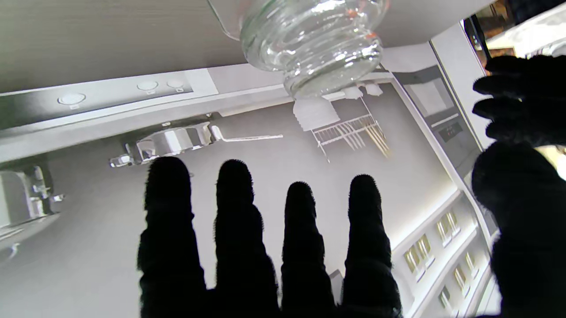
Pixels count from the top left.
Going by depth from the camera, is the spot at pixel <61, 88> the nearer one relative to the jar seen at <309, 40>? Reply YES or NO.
NO
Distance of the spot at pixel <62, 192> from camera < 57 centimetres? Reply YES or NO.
YES
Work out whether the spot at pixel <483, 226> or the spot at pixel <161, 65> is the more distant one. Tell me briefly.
The spot at pixel <483, 226> is the farther one.
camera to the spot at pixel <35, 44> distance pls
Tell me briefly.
Its depth is about 26.1 centimetres.
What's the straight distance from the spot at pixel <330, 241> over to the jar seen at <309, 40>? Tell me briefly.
It comes to 38.0 centimetres.
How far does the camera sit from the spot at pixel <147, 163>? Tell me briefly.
Somewhere near 36.2 centimetres.
